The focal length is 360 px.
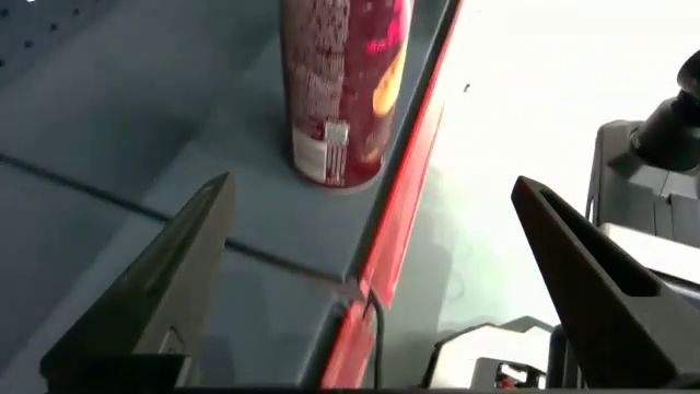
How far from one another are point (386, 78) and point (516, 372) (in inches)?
38.31

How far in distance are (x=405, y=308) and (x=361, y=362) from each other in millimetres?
962

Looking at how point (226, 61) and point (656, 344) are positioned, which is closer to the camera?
point (656, 344)

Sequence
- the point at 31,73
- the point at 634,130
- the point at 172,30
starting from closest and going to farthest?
1. the point at 31,73
2. the point at 172,30
3. the point at 634,130

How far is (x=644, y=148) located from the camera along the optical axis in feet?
1.623

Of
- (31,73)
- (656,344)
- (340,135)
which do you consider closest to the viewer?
(656,344)

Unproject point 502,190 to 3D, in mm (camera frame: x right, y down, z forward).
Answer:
(618, -61, 1459)

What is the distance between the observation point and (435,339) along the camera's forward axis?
110.5 cm

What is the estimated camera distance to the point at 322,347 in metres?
0.190

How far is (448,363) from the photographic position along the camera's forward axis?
2.877ft

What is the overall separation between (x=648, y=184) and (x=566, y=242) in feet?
1.703

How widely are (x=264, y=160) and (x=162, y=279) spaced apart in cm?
17.9

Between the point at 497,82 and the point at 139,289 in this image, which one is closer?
the point at 139,289

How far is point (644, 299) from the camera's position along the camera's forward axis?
8.1 centimetres

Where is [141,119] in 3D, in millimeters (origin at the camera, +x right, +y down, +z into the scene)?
(-151, -63, 263)

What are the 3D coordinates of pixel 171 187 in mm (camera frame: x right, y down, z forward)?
(-115, -12, 234)

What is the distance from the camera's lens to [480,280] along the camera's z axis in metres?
1.241

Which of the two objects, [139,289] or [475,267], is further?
[475,267]

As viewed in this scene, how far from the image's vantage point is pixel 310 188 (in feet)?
0.792

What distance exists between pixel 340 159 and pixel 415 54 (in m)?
0.174

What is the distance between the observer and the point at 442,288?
1.200 metres

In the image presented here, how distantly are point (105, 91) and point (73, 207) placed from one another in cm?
10.4

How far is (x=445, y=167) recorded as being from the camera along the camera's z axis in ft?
4.879
